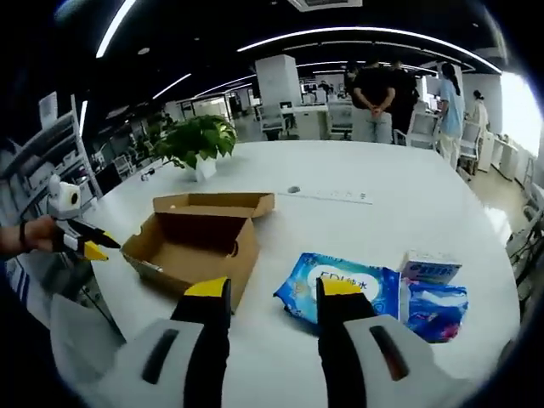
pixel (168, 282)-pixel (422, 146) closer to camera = pixel (168, 282)
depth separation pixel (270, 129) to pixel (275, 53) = 2.9 ft
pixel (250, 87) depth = 16.4 ft
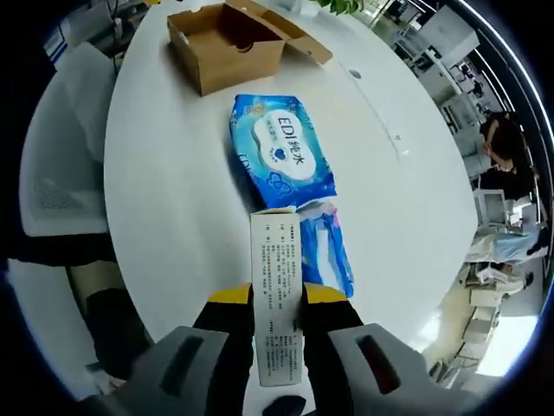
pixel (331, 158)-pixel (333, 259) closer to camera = pixel (333, 259)
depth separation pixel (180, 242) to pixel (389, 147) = 0.4 ft
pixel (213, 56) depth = 0.6 ft
